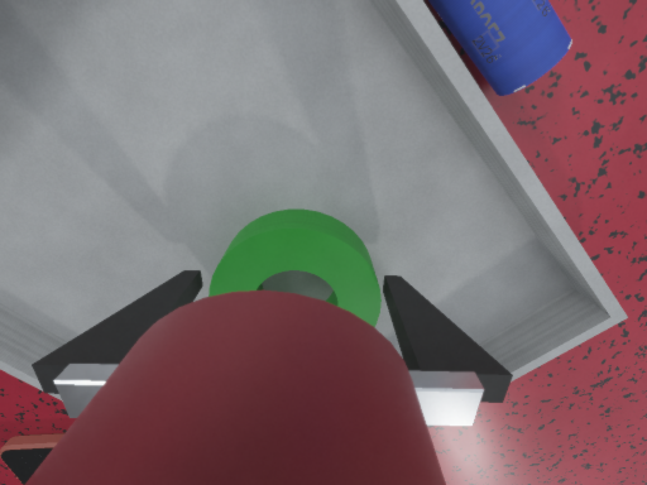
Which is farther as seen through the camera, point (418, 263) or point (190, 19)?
point (418, 263)

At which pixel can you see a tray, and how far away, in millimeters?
(252, 137), 109 millimeters

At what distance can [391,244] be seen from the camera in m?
0.128

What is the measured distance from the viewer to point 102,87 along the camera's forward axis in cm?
10.2

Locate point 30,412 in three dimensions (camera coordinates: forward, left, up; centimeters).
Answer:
(17.4, 16.2, -9.4)

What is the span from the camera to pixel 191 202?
0.391ft

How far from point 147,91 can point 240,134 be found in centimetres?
3.2

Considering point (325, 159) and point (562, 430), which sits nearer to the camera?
point (325, 159)

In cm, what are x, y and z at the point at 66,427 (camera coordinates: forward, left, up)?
(18.0, 14.7, -10.6)

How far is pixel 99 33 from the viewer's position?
3.76 inches

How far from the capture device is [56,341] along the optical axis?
145mm

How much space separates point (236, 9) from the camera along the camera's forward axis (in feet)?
0.306

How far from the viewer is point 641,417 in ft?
0.598

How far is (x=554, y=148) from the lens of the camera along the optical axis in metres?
0.115

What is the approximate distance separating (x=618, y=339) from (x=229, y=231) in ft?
0.634

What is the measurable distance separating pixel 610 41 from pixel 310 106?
0.098 meters

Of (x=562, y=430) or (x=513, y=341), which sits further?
(x=562, y=430)

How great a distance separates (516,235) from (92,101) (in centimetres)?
16.2
